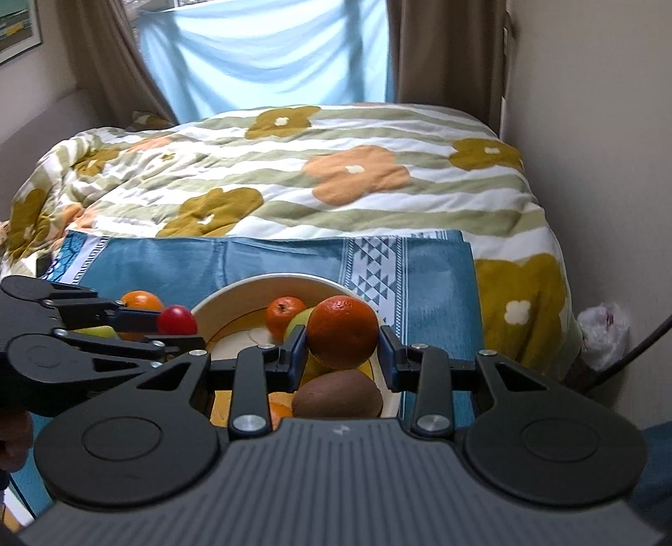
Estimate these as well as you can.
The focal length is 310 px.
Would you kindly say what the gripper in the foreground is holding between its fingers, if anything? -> The gripper is holding a round orange fruit between its fingers.
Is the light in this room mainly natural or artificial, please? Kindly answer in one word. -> Natural
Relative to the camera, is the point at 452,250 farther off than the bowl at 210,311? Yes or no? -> Yes
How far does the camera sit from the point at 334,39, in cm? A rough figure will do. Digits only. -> 121
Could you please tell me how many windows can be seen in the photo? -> There is one window in the photo.
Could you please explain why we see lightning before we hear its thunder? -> We see lightning first because light travels much faster than sound.
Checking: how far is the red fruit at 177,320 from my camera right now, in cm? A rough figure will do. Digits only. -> 20
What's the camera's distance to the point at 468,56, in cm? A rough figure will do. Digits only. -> 105
